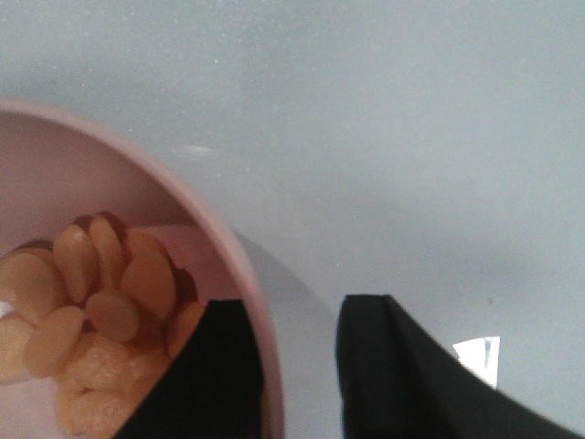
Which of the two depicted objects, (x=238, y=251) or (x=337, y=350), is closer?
(x=337, y=350)

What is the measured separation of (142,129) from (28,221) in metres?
0.046

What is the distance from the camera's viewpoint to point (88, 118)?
6.29 inches

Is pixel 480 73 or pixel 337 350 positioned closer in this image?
pixel 337 350

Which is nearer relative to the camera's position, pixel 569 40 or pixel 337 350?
pixel 337 350

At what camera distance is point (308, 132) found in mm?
150

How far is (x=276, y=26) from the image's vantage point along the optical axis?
0.150 metres

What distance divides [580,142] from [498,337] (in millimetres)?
65

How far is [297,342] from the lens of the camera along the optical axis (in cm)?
15.2

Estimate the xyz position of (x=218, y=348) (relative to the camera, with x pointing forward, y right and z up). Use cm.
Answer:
(9.0, -1.4, -2.8)

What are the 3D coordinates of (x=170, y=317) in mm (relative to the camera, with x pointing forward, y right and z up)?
(141, -37, -34)

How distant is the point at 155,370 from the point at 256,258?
46 millimetres

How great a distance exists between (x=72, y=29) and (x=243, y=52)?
6.2cm

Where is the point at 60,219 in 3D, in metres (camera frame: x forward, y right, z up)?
(0.143, -0.072, -0.003)

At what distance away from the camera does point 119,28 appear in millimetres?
158

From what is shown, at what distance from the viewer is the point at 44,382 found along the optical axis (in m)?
0.152

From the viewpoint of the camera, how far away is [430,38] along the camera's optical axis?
0.144 metres

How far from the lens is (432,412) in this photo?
2.80 inches

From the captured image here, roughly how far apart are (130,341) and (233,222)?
4.9 cm

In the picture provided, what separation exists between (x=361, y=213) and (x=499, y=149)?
4.7 centimetres

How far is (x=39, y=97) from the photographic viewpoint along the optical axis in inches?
6.39
